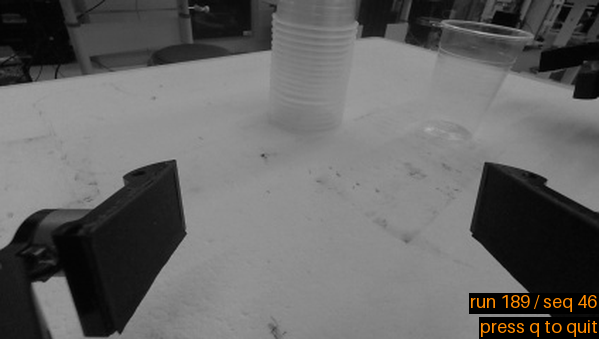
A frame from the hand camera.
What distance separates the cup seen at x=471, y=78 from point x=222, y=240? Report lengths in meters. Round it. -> 0.24 m
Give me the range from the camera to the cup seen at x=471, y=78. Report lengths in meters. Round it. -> 0.26 m
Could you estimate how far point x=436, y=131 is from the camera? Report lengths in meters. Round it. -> 0.30 m
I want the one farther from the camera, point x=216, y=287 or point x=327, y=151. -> point x=327, y=151
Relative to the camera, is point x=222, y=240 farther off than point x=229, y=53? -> no
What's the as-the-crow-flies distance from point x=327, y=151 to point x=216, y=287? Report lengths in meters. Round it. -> 0.14 m
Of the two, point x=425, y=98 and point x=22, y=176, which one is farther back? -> point x=425, y=98
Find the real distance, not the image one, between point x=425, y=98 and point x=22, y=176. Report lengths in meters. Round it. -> 0.39 m
